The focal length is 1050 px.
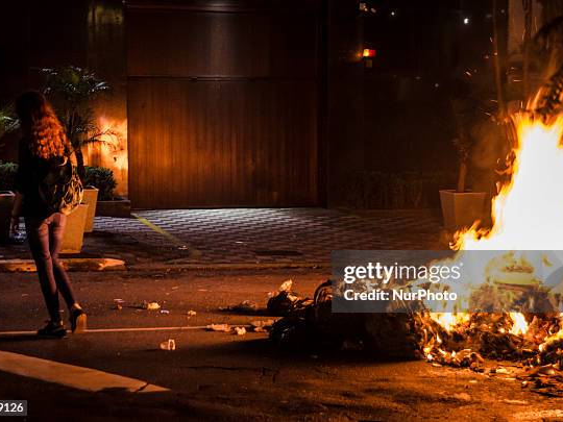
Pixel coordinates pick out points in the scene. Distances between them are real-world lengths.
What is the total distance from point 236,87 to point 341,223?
415cm

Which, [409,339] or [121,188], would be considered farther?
[121,188]

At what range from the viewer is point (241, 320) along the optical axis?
30.4ft

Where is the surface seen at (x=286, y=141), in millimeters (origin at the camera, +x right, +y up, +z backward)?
(94, 1396, -20907)

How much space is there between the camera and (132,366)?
7.28 metres

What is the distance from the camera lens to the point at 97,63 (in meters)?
19.5

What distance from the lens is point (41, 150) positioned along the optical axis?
26.9 ft

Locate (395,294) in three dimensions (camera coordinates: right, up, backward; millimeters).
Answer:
(853, -623, -7823)

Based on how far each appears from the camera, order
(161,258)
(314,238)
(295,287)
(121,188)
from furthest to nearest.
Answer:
(121,188) > (314,238) > (161,258) > (295,287)

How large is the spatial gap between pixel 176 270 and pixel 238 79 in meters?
8.56

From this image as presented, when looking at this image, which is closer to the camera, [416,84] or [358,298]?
[358,298]

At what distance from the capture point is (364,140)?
840 inches

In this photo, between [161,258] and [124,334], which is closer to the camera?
[124,334]

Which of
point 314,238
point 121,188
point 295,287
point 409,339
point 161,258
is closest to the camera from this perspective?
point 409,339

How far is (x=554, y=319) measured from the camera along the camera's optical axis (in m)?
7.86

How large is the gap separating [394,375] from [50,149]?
3.27m

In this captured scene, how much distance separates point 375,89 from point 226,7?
3.51 meters

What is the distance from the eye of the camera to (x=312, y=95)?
21.0 metres

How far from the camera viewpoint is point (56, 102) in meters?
18.9

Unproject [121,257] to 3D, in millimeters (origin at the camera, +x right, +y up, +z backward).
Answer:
(-2043, -599, -13338)

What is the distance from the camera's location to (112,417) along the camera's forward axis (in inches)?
232

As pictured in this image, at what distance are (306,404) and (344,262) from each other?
715 centimetres

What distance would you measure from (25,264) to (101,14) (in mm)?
8322
